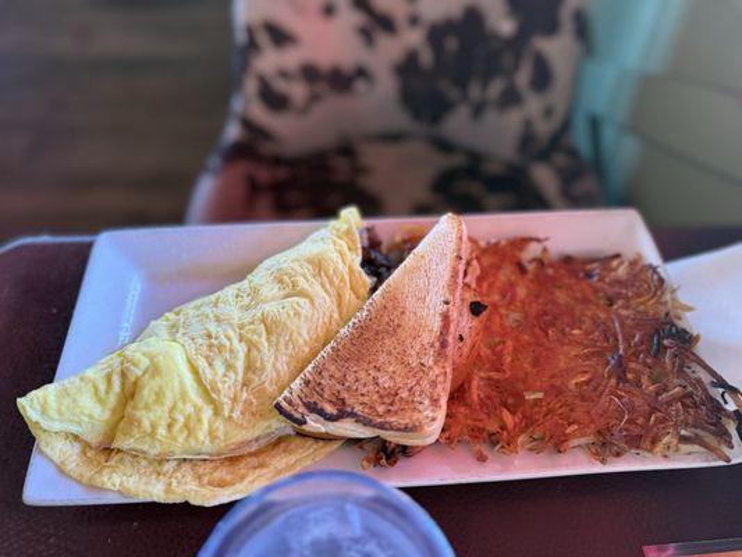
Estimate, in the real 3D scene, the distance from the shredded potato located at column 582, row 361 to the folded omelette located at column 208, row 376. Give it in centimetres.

16.6cm.

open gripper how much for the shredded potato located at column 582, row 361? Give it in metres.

0.117m.

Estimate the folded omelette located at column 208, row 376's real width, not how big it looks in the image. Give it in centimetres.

8.1cm.

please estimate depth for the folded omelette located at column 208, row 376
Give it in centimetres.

44.2cm.

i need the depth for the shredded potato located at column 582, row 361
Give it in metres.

0.464m.

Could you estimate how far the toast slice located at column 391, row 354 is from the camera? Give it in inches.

17.7in.

